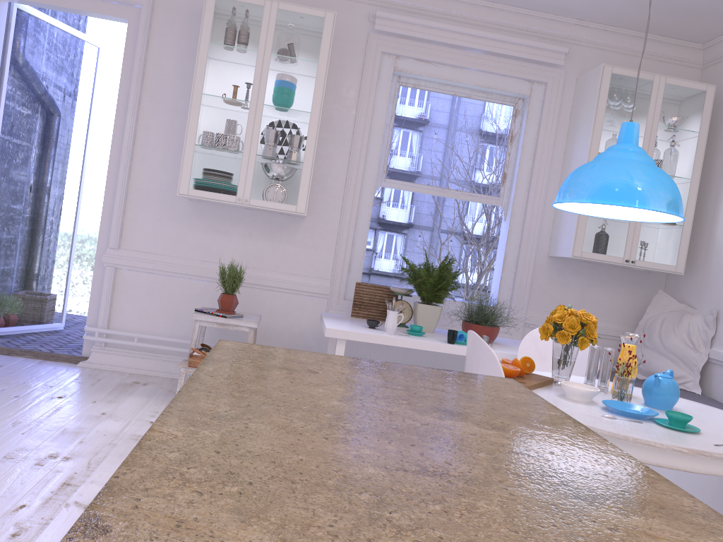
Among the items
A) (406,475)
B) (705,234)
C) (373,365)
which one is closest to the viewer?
(406,475)

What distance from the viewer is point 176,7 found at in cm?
426

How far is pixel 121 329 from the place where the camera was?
4332 millimetres

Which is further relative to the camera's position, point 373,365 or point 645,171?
point 645,171

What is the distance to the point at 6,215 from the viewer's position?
461 cm

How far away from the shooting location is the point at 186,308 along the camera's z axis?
4367mm

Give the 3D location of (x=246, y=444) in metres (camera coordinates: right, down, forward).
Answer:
(-0.13, 0.19, 0.70)

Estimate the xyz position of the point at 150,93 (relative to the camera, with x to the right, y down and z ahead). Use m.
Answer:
(-1.44, -1.21, 4.27)

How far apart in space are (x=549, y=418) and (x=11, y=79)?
470 centimetres

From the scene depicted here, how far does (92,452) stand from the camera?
2.79 meters

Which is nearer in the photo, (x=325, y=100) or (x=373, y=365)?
(x=373, y=365)

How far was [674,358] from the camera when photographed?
13.8 feet

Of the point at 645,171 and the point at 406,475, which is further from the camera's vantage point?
the point at 645,171

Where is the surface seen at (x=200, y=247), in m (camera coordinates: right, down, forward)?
(-1.12, -0.16, 4.35)

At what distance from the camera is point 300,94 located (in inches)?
157

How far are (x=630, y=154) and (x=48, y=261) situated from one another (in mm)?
4377

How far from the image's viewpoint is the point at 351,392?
1029 millimetres

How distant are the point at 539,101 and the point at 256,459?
4409mm

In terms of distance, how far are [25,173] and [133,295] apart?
136cm

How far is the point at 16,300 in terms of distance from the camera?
15.8 ft

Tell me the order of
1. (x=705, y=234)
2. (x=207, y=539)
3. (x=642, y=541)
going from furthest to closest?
(x=705, y=234) → (x=642, y=541) → (x=207, y=539)

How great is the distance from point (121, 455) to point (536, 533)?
2.61m

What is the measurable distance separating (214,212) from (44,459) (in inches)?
83.3
